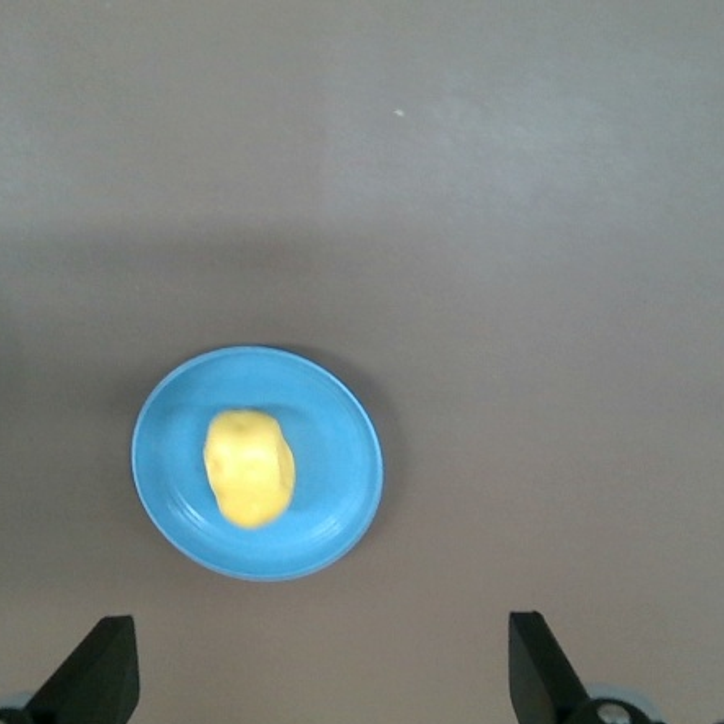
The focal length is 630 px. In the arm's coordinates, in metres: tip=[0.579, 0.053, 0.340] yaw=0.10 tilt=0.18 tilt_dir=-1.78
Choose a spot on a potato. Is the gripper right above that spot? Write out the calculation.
Potato: pixel (250, 466)
Spot straight below the gripper: (370, 348)
Error right in the image ~ -0.085 m
Error up in the image ~ -0.076 m
Image right, in the arm's axes = (cos(yaw), sin(yaw)) = (cos(0.10), sin(0.10)) = (0.995, 0.100)
Image up, in the arm's axes = (-sin(yaw), cos(yaw)) = (-0.100, 0.995)
Move = error right * image right + error up * image up = -0.085 * (0.995, 0.100) + (-0.076) * (-0.100, 0.995) = (-0.077, -0.084) m
Target = tip + move = (0.579, 0.053) + (-0.077, -0.084) = (0.502, -0.031) m
Distance to move = sqrt((-0.077)**2 + (-0.084)**2) = 0.114 m
Lined up (within 0.02 m)? 0.114 >= 0.02, so no
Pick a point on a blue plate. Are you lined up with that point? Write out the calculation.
Blue plate: pixel (337, 509)
Spot straight below the gripper: (370, 348)
Error right in the image ~ -0.027 m
Error up in the image ~ -0.130 m
Image right, in the arm's axes = (cos(yaw), sin(yaw)) = (cos(0.10), sin(0.10)) = (0.995, 0.100)
Image up, in the arm's axes = (-sin(yaw), cos(yaw)) = (-0.100, 0.995)
Move = error right * image right + error up * image up = -0.027 * (0.995, 0.100) + (-0.130) * (-0.100, 0.995) = (-0.014, -0.132) m
Target = tip + move = (0.579, 0.053) + (-0.014, -0.132) = (0.565, -0.079) m
Distance to move = sqrt((-0.014)**2 + (-0.132)**2) = 0.133 m
Lined up (within 0.02 m)? 0.133 >= 0.02, so no
